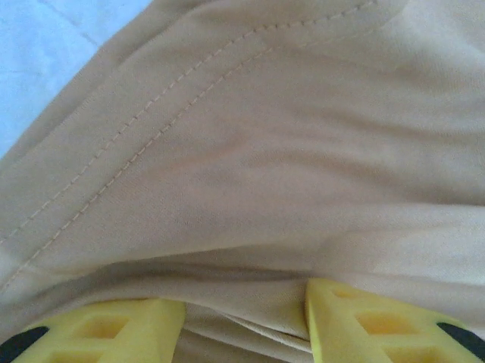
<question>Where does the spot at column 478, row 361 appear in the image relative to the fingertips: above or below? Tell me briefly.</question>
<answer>In the image, the spot at column 478, row 361 is below the fingertips.</answer>
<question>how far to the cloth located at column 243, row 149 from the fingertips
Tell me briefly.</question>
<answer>1.8 inches from the fingertips.</answer>
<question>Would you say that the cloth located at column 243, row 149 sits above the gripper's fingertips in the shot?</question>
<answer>Yes.</answer>
